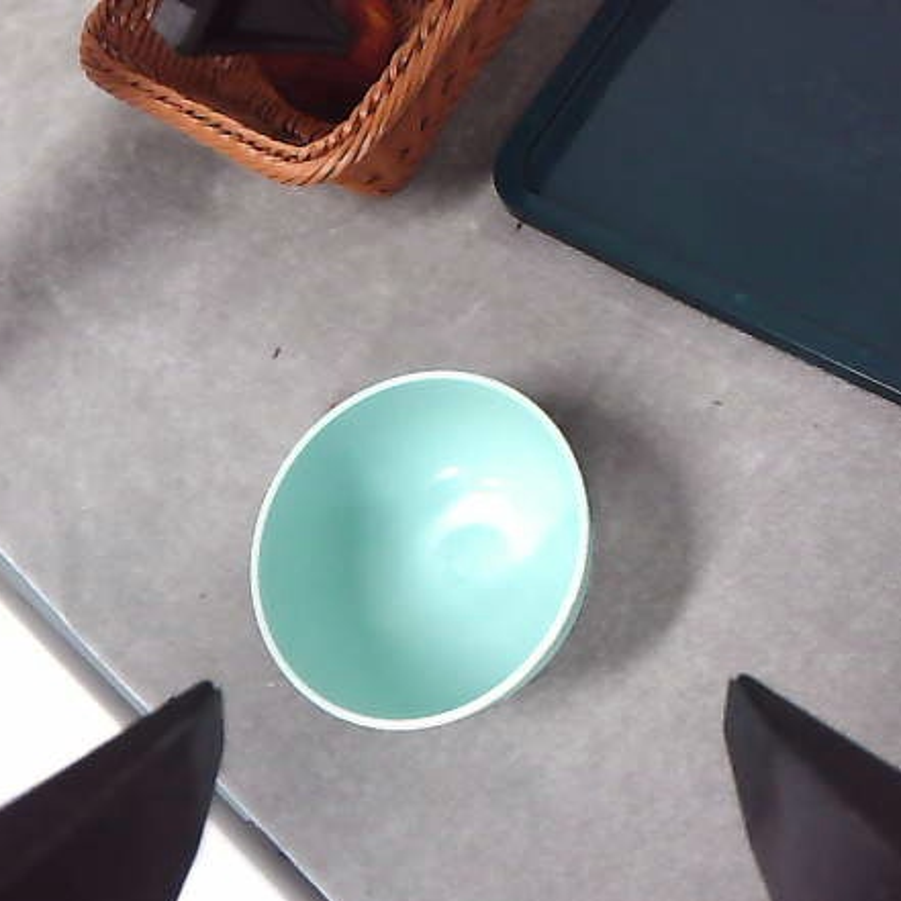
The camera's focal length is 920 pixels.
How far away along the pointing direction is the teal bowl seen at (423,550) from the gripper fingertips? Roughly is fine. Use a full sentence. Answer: Only counting the approach direction, the teal bowl seen at (423,550) is forward of the fingertip plane by 9 inches.
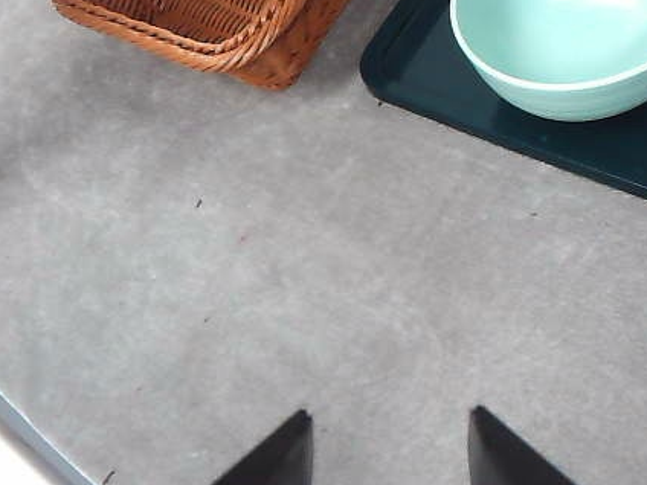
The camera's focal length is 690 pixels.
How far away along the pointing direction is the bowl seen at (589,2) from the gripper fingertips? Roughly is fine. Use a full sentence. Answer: Only counting the approach direction, the bowl seen at (589,2) is forward of the fingertip plane by 11 inches.
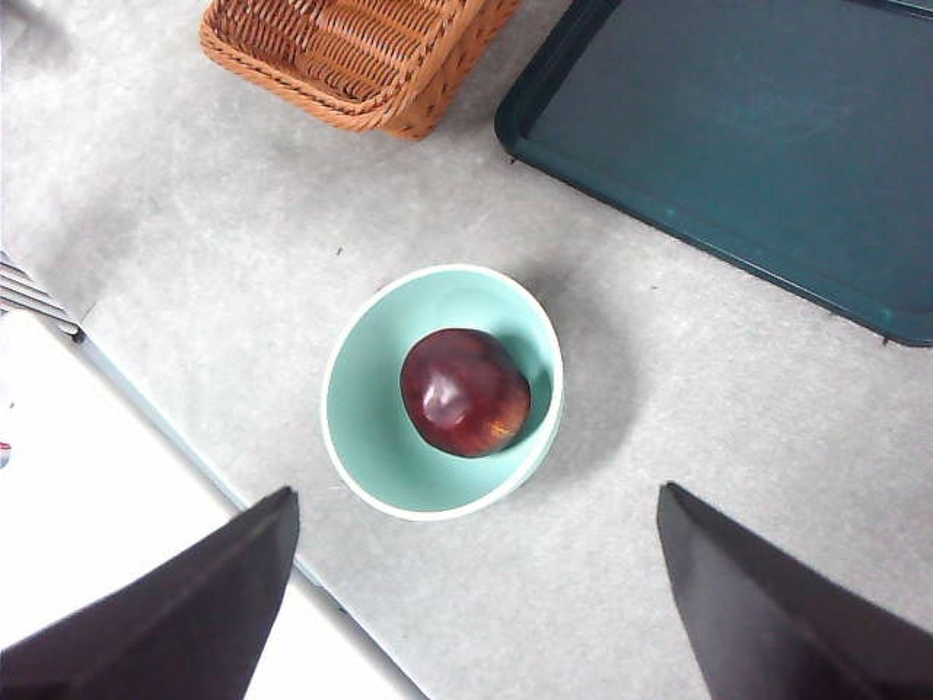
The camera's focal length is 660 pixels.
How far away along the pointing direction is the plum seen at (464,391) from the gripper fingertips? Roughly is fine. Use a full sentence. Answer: Only counting the approach direction, the plum seen at (464,391) is forward of the fingertip plane by 6 inches.
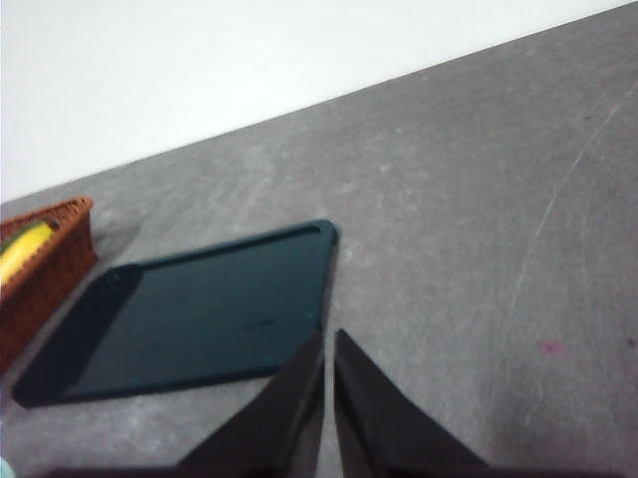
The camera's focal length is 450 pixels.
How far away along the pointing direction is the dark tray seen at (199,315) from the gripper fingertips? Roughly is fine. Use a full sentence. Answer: Only counting the approach direction, the dark tray seen at (199,315) is forward of the fingertip plane by 8 inches.
